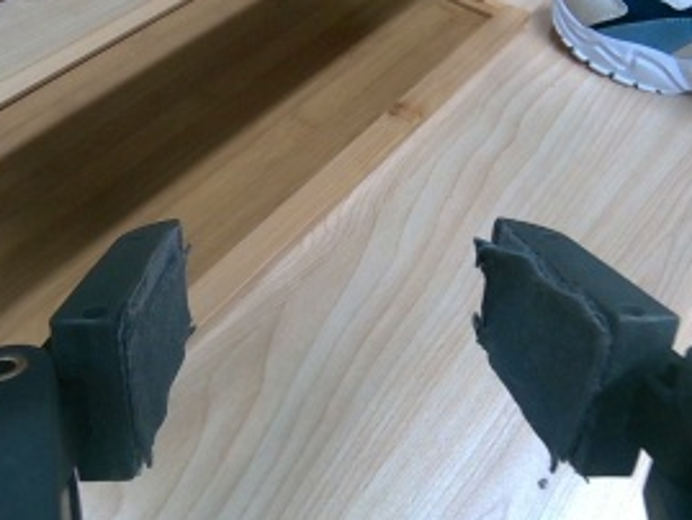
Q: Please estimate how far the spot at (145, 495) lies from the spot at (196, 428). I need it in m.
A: 0.034
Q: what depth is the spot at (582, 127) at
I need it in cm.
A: 38.6
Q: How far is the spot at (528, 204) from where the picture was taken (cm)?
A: 33.9
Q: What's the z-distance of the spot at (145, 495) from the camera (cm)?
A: 22.0
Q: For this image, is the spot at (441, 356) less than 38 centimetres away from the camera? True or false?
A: True.
